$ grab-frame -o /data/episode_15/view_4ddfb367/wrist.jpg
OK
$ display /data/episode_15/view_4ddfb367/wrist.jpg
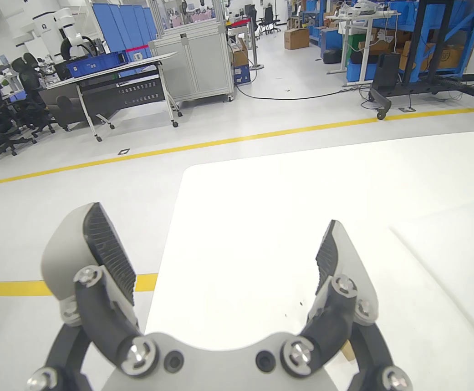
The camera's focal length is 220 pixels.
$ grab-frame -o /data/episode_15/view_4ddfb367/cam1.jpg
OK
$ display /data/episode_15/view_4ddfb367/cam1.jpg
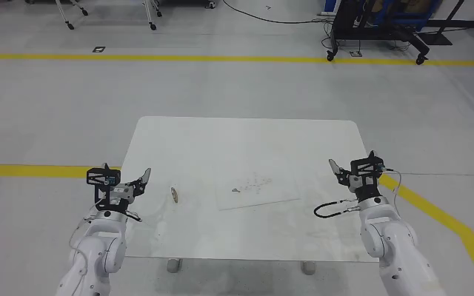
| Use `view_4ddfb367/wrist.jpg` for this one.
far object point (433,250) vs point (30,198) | Point (30,198) |
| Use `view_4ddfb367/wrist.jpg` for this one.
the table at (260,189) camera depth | 0.434 meters |
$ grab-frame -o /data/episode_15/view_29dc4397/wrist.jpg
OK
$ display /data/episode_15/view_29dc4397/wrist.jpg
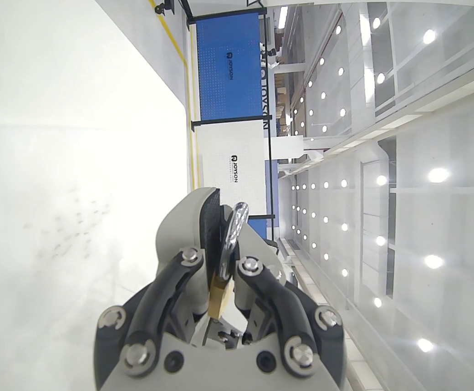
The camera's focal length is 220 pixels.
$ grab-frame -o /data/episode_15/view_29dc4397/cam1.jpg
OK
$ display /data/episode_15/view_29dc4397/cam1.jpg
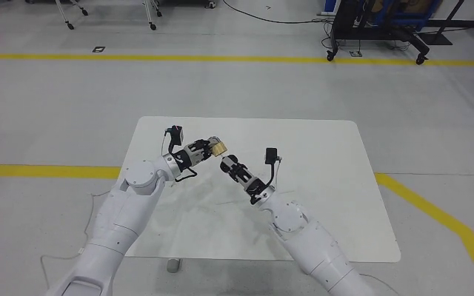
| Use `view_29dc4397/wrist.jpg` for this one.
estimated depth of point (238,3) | 2.834 meters |
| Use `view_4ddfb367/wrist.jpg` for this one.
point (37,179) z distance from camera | 2.090 meters |
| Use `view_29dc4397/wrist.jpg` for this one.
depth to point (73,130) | 0.246 meters |
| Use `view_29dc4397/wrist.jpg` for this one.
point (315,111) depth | 6.794 meters |
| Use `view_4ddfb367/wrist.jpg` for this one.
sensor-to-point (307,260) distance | 0.308 meters |
